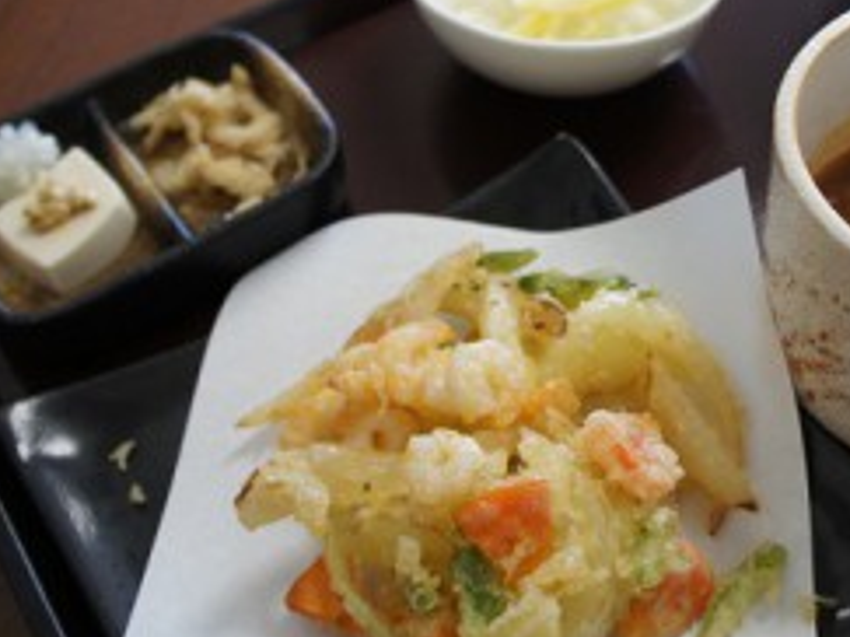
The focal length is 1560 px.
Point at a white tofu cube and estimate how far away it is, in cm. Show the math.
Pixel: (71, 236)
Edges: (5, 260), (124, 194)
Size in the image = √((124 − 5)² + (260 − 194)²) = 136 px
Real size ≈ 3.3 cm
Distance = focal length × real size / size in the image = 1560 × 3.3 / 136 = 37.9 cm
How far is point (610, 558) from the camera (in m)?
0.302
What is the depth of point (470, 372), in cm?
31.3
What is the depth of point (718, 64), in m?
0.439
